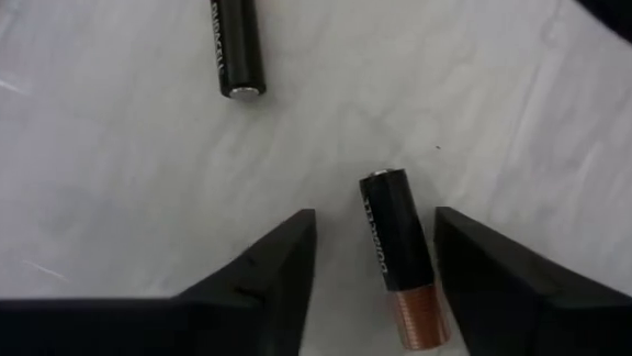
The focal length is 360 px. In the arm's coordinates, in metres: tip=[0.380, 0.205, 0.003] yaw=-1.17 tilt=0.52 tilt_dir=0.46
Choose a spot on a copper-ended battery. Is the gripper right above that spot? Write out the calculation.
Copper-ended battery: pixel (388, 203)
Going straight down, the gripper lands at: (372, 223)
Gap right in the picture ≈ 0.003 m
Gap up in the picture ≈ 0.005 m
Picture right, in the arm's axes = (cos(yaw), sin(yaw)) = (cos(-1.17), sin(-1.17)) = (0.390, -0.921)
Picture up, in the arm's axes = (-sin(yaw), cos(yaw)) = (0.921, 0.390)
Move = gap right · picture right + gap up · picture up = 0.003 · (0.390, -0.921) + 0.005 · (0.921, 0.390) = (0.006, -0.001) m
Goal = tip + move = (0.380, 0.205) + (0.006, -0.001) = (0.386, 0.204) m
Length of the move = √(0.006² + (-0.001)²) = 0.006 m
Lined up (within 0.02 m)? 0.006 < 0.02, so yes
